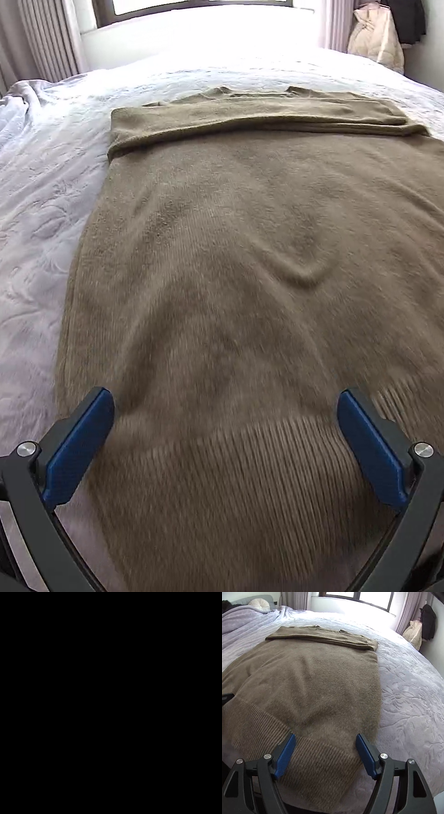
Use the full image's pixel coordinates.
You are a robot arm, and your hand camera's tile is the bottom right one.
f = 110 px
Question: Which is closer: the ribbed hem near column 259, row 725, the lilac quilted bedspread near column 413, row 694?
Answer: The nearer one is the ribbed hem.

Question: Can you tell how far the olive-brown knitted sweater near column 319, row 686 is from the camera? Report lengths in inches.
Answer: Roughly 6.2 in.

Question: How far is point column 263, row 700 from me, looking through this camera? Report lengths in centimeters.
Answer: The camera is 13.2 cm from point column 263, row 700.

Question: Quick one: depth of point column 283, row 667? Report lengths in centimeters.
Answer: The camera is 17.9 cm from point column 283, row 667.

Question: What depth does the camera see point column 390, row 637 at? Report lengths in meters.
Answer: Depth: 0.646 m.

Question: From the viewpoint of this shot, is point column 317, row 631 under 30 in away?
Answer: yes

